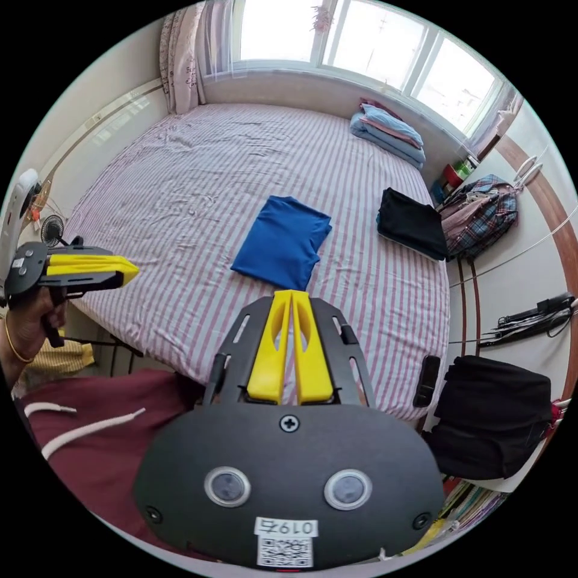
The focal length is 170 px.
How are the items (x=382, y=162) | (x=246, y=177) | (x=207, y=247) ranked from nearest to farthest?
(x=207, y=247) → (x=246, y=177) → (x=382, y=162)

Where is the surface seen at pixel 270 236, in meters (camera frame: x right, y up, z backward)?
(-0.078, 0.234, -0.659)

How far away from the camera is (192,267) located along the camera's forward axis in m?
0.624

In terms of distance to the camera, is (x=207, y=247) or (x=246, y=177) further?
(x=246, y=177)

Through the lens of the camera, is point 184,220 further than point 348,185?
No

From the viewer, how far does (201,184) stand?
76.1 cm

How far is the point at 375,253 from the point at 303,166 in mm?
656

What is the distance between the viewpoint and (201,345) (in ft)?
1.785

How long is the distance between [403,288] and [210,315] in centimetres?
81.1

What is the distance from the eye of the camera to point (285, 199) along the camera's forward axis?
697 millimetres

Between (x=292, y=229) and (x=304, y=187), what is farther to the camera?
(x=304, y=187)

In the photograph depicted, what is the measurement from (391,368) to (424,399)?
284 mm

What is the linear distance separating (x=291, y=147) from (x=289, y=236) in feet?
2.542

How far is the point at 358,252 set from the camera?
69.8 cm

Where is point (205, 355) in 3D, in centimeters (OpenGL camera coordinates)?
(-30.0, -21.8, -53.6)

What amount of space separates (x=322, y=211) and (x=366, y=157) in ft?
2.440

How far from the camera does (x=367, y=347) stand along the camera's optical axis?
0.582 m

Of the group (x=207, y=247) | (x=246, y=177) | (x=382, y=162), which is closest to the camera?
(x=207, y=247)

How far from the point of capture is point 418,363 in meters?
0.581

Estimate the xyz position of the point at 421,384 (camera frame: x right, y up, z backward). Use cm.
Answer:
(58.3, -40.0, -55.0)

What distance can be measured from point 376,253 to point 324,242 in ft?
0.813

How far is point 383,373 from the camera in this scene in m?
0.561

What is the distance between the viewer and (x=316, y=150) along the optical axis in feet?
2.934
